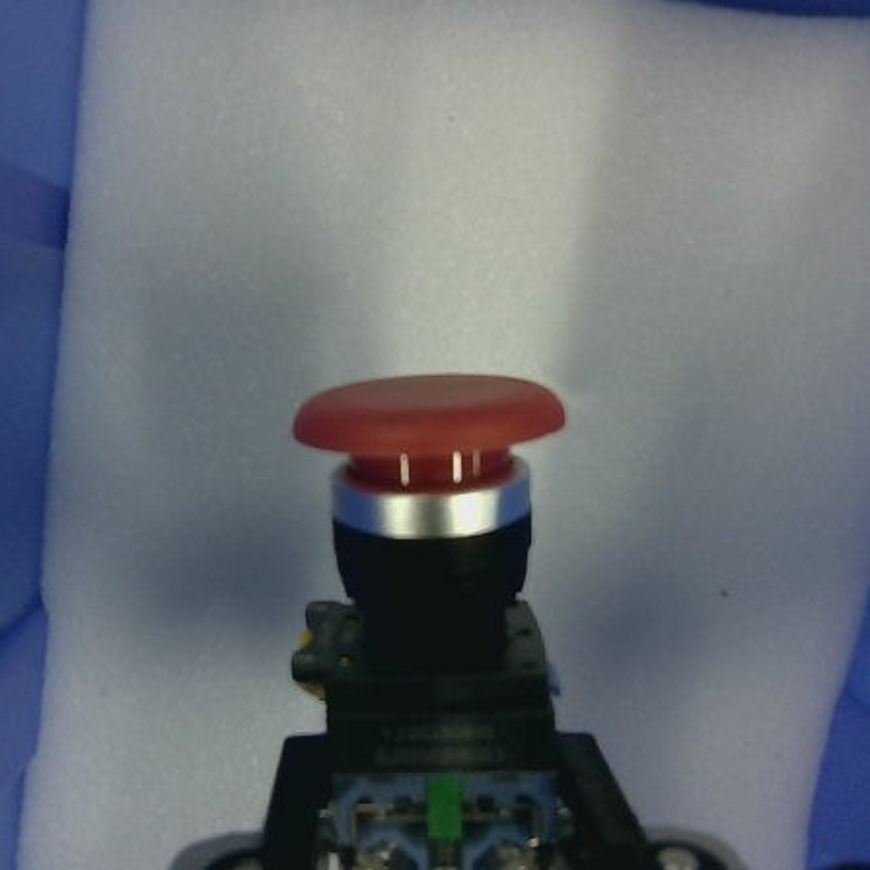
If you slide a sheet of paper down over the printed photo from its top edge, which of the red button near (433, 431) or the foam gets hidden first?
The foam.
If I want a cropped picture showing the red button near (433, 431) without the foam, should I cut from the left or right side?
Right.
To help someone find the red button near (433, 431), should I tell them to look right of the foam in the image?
No.
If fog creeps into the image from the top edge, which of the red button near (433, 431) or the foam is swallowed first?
The foam.
